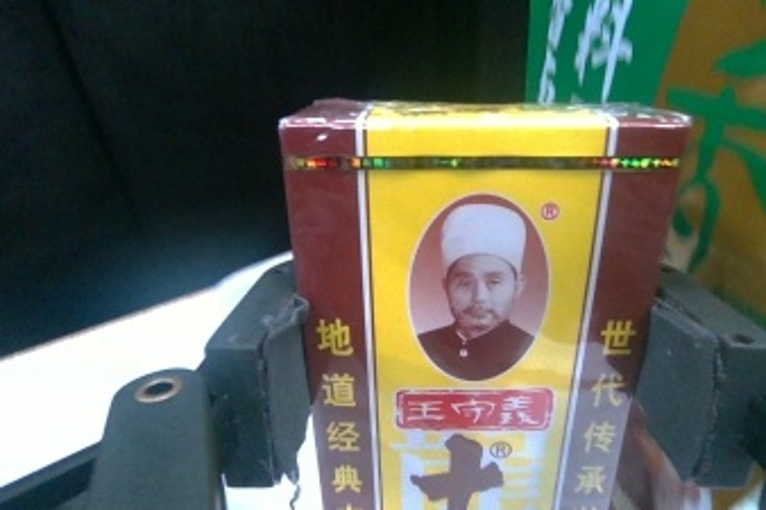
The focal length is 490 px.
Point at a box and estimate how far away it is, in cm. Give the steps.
Pixel: (481, 211)
Opposite edges: (311, 316), (647, 316)
Apparent size = 647 − 311 = 336 px
Real size ≈ 5.7 cm
Depth = focal length × real size / apparent size = 490 × 5.7 / 336 = 8.3 cm
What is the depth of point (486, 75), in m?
1.226
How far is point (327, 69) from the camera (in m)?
1.088
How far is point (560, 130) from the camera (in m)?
0.073
